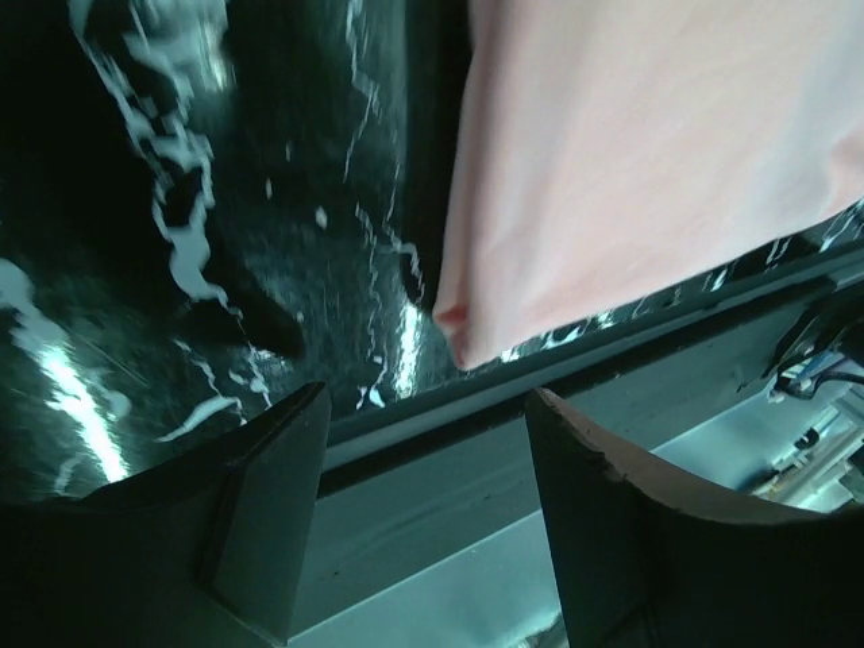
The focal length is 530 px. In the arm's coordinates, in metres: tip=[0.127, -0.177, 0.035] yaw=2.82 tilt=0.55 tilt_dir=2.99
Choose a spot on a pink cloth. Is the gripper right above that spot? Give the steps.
Pink cloth: at (645, 141)
Where the gripper would land: (384, 338)
Error right in the picture ~ 0.077 m
Error up in the picture ~ 0.053 m
Picture right, in the arm's axes = (cos(yaw), sin(yaw)) = (cos(2.82), sin(2.82)) = (-0.949, 0.316)
Picture up, in the arm's axes = (-sin(yaw), cos(yaw)) = (-0.316, -0.949)
Move = error right * picture right + error up * picture up = 0.077 * (-0.949, 0.316) + 0.053 * (-0.316, -0.949) = (-0.090, -0.026) m
New position = tip + move = (0.127, -0.177) + (-0.090, -0.026) = (0.037, -0.203) m
Length of the move = sqrt((-0.090)**2 + (-0.026)**2) = 0.094 m
Lined up (within 0.02 m)? 0.094 >= 0.02, so no
